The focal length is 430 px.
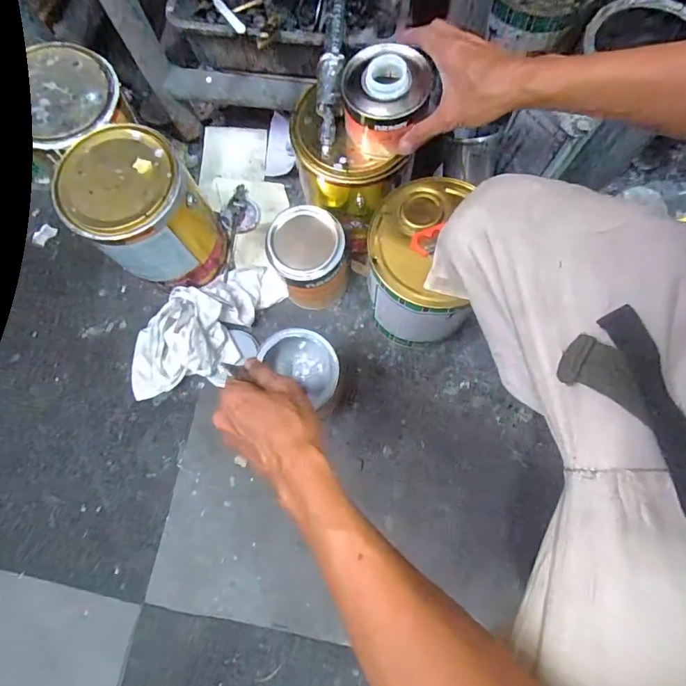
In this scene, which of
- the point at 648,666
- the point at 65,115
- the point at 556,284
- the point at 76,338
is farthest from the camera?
the point at 76,338

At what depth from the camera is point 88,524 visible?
627mm

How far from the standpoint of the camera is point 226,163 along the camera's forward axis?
2.484 feet

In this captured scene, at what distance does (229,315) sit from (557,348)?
1.617 ft

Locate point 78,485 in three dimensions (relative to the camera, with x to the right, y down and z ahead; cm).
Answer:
(-39.0, 21.1, 64.0)

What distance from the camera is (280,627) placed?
1.931ft

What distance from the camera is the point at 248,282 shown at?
2.291ft

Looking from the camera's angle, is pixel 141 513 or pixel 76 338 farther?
pixel 76 338

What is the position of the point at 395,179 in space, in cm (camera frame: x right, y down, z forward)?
(6.7, -20.9, 55.5)

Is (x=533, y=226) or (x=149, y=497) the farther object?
(x=149, y=497)

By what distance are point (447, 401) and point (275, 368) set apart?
0.854 ft

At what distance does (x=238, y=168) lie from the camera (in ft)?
2.522

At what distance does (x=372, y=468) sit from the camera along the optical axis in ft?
2.068

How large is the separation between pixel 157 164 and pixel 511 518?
66.8cm

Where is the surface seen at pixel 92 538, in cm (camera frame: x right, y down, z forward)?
(-35.9, 28.1, 62.2)

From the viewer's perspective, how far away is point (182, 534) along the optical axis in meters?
0.615

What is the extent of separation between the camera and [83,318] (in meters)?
0.704

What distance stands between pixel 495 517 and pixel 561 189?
1.475 feet

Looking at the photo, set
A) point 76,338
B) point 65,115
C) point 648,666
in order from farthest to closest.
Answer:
1. point 76,338
2. point 65,115
3. point 648,666

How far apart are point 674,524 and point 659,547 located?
2.4 centimetres

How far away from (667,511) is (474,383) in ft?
1.177

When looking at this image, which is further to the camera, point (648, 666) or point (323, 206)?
point (323, 206)

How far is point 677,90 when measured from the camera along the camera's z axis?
335 millimetres
